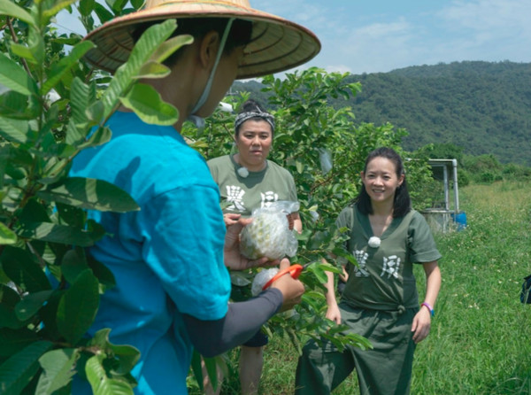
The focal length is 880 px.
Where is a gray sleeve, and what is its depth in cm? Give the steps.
Location: (233, 323)
Edges: (192, 344), (282, 298)
Span in pixels = √((282 - 192)² + (344 - 298)²) = 101 px
Real span ≈ 25.7 cm
Depth = focal length · real span / span in pixels = 880 · 25.7 / 101 = 223.9 cm
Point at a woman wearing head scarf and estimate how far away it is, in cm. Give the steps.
Location: (250, 196)
Edges: (252, 100), (252, 392)
Span in pixels = 392 - 100 = 292 px
Real span ≈ 138.0 cm
Depth = focal length · real span / span in pixels = 880 · 138.0 / 292 = 415.9 cm
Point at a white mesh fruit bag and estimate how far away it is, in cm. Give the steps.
Location: (270, 232)
Edges: (250, 259), (292, 202)
Span in pixels = √((292 - 250)² + (259 - 202)²) = 71 px
Real span ≈ 21.1 cm
Depth = focal length · real span / span in pixels = 880 · 21.1 / 71 = 261.5 cm
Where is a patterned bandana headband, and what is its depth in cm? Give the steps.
Location: (254, 115)
Edges: (234, 120), (273, 118)
Span in pixels = √((273 - 234)² + (120 - 118)²) = 39 px
Real span ≈ 18.8 cm
Depth = focal length · real span / span in pixels = 880 · 18.8 / 39 = 424.2 cm
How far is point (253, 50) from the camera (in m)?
2.688
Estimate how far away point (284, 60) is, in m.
2.703
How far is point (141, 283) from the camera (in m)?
2.147
